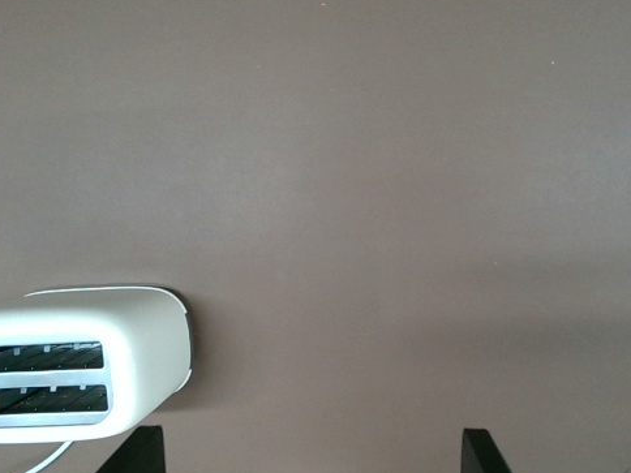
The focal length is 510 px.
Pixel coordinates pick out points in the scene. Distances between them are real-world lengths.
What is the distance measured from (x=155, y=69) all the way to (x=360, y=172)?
27.1 centimetres

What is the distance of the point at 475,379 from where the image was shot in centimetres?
60.1

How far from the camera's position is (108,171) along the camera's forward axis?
0.63m

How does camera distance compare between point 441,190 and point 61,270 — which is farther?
point 61,270

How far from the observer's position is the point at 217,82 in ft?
2.02

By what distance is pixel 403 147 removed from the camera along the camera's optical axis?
1.969 ft

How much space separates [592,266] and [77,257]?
0.63 metres

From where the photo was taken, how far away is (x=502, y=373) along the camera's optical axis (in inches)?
23.55

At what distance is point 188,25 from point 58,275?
1.121 ft

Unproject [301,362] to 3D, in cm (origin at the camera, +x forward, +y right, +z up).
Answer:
(61.7, -1.7, -15.6)

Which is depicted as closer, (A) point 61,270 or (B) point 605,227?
(B) point 605,227

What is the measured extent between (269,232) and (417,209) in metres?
0.18

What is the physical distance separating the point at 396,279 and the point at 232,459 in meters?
0.31

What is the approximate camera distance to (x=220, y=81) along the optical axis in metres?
0.61

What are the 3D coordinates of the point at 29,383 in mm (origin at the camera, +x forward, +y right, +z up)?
(510, -285, -148)

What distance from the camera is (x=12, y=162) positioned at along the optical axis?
63.7cm

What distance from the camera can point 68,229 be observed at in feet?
2.08

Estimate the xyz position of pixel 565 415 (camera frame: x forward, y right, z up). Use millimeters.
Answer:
(593, 309, -221)

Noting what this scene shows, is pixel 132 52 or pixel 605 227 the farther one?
pixel 132 52

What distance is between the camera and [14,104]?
2.082ft

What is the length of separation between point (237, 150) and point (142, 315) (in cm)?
22.2
